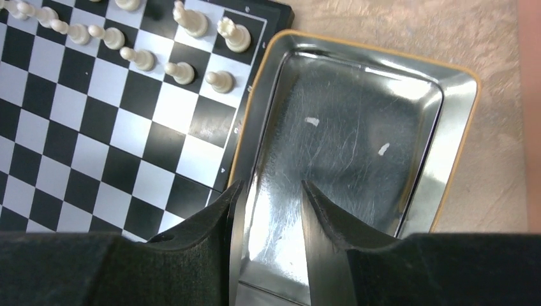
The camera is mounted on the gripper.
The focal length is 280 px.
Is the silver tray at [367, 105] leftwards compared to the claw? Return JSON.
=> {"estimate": false}
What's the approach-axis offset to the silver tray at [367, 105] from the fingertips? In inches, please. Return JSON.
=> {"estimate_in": 2.7}
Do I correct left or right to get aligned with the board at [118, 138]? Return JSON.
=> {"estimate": "left"}
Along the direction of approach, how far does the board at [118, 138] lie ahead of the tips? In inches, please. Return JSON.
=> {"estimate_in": 2.7}
